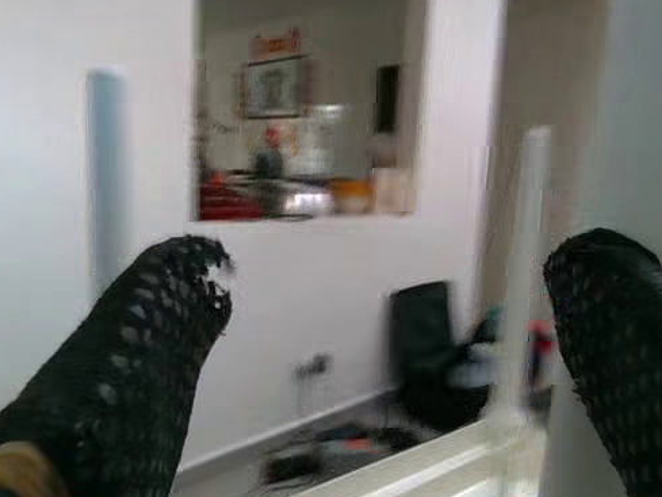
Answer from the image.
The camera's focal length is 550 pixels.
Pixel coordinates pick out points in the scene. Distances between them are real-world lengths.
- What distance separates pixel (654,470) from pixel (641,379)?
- 0.4 inches
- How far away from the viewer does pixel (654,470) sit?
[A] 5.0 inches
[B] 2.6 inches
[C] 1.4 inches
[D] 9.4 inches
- [B] 2.6 inches
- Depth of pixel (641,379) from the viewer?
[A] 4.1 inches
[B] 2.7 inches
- [B] 2.7 inches
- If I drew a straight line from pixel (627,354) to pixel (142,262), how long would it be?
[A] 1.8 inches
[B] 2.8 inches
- [B] 2.8 inches
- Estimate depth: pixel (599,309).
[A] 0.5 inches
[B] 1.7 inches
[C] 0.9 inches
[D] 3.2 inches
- [D] 3.2 inches
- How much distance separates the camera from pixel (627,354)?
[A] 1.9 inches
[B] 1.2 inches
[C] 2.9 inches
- [C] 2.9 inches
